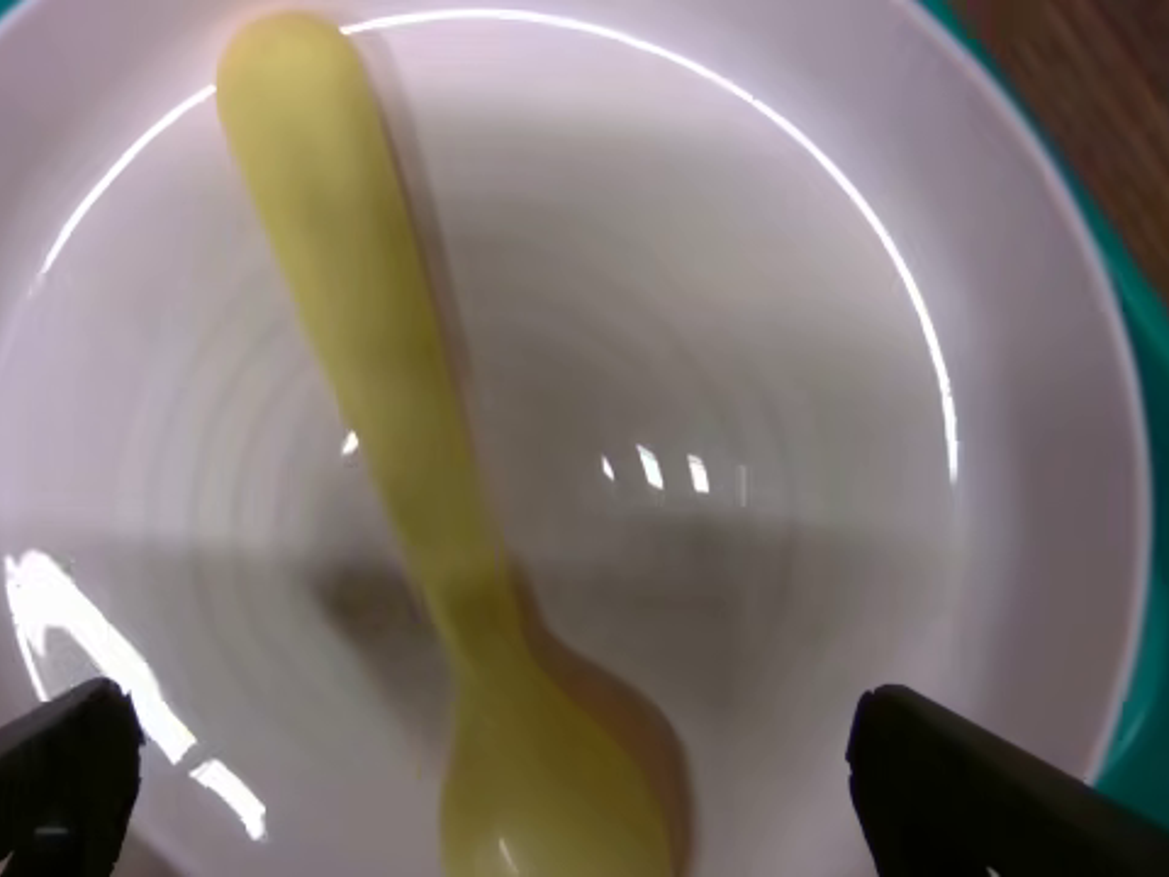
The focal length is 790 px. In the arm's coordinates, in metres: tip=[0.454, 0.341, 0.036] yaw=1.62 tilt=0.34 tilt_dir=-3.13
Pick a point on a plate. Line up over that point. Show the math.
Plate: at (817, 366)
Spot straight below the gripper: (489, 631)
Error right in the picture ≈ 0.051 m
Error up in the picture ≈ 0.043 m
Picture right, in the arm's axes = (cos(yaw), sin(yaw)) = (cos(1.62), sin(1.62)) = (-0.049, 0.999)
Picture up, in the arm's axes = (-sin(yaw), cos(yaw)) = (-0.999, -0.049)
Move = error right × picture right + error up × picture up = 0.051 × (-0.049, 0.999) + 0.043 × (-0.999, -0.049) = (-0.045, 0.049) m
Target = tip + move = (0.454, 0.341) + (-0.045, 0.049) = (0.409, 0.390) m
Distance to move = √((-0.045)² + 0.049²) = 0.067 m
Lined up before the move (within 0.02 m)? 0.067 ≥ 0.02, so no
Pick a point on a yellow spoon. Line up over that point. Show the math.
Yellow spoon: at (415, 476)
Spot straight below the gripper: (489, 631)
Error right in the picture ≈ -0.012 m
Error up in the picture ≈ 0.025 m
Picture right, in the arm's axes = (cos(yaw), sin(yaw)) = (cos(1.62), sin(1.62)) = (-0.049, 0.999)
Picture up, in the arm's axes = (-sin(yaw), cos(yaw)) = (-0.999, -0.049)
Move = error right × picture right + error up × picture up = -0.012 × (-0.049, 0.999) + 0.025 × (-0.999, -0.049) = (-0.024, -0.013) m
Target = tip + move = (0.454, 0.341) + (-0.024, -0.013) = (0.430, 0.328) m
Distance to move = √((-0.024)² + (-0.013)²) = 0.027 m
Lined up before the move (within 0.02 m)? 0.027 ≥ 0.02, so no
